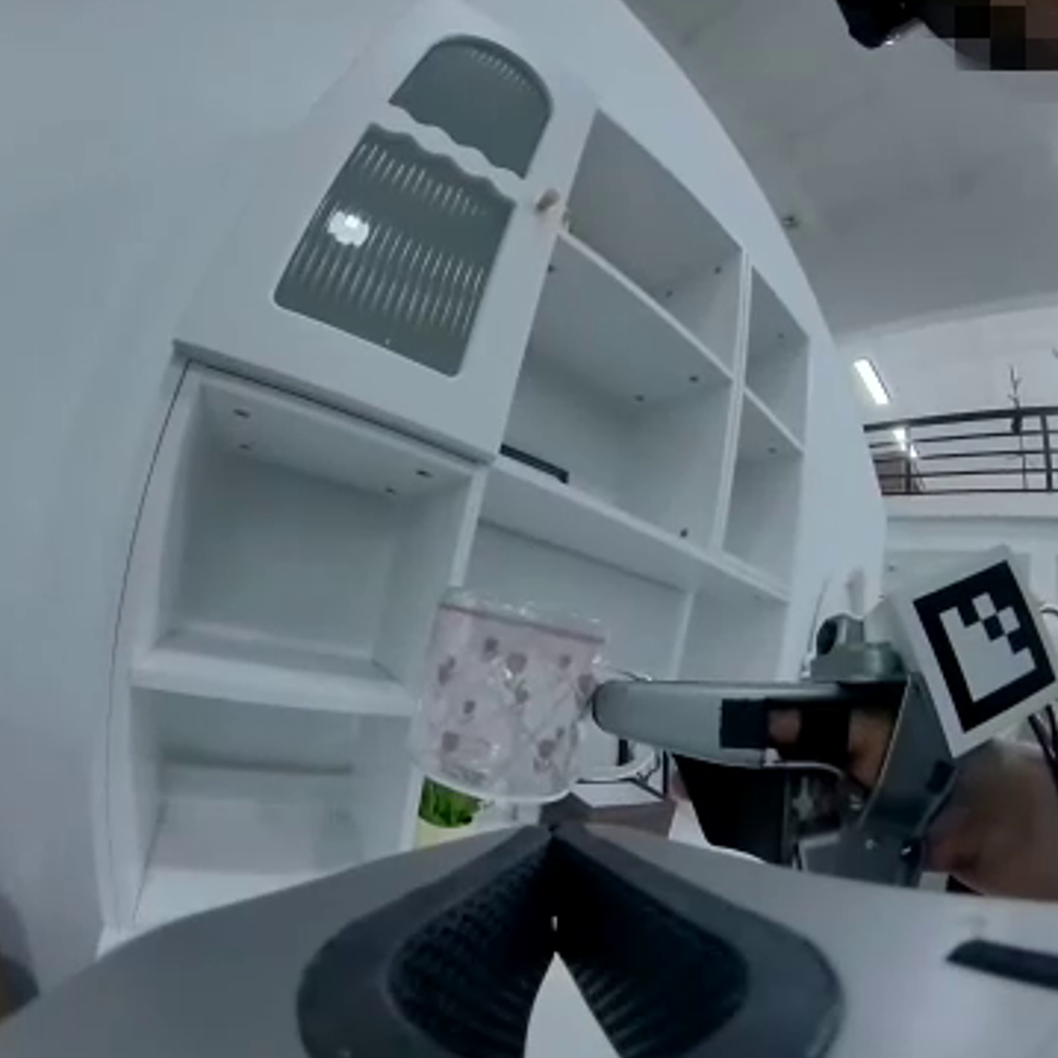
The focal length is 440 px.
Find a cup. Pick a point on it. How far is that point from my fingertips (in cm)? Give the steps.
Where the fingertips would meet: pixel (569, 799), depth ≈ 11.0 cm
Cup: pixel (511, 702), depth ≈ 18.6 cm
Ahead = object depth − fingertip depth = 18.6 − 11.0 = 7.6 cm
Right of the fingertips ≈ -2.0 cm
Down from the fingertips ≈ -0.8 cm
Distance = √(ahead² + right² + down²) = √(7.6² + (-2.0)² + (-0.8)²) = 7.9 cm
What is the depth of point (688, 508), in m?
0.709
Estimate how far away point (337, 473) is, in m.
0.518
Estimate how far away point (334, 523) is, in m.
0.566
